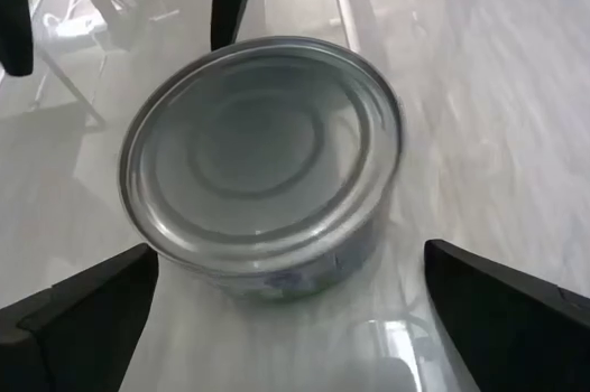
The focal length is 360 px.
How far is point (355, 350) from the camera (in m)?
0.099
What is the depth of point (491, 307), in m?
0.080
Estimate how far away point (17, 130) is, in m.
0.174
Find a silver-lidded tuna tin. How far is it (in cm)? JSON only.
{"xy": [241, 106], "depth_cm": 10.5}
